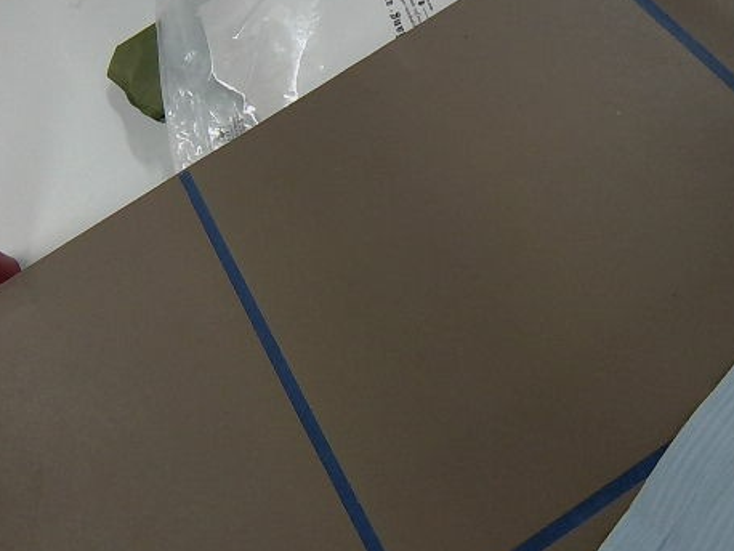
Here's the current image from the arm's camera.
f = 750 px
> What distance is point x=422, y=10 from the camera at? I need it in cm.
78.1 centimetres
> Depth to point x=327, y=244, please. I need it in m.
0.585 metres
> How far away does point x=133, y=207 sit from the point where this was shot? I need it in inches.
25.5 inches
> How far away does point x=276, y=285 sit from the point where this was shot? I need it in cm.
58.3 centimetres
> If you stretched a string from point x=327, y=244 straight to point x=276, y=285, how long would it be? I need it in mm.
51 millimetres
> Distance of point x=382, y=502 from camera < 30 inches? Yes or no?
yes
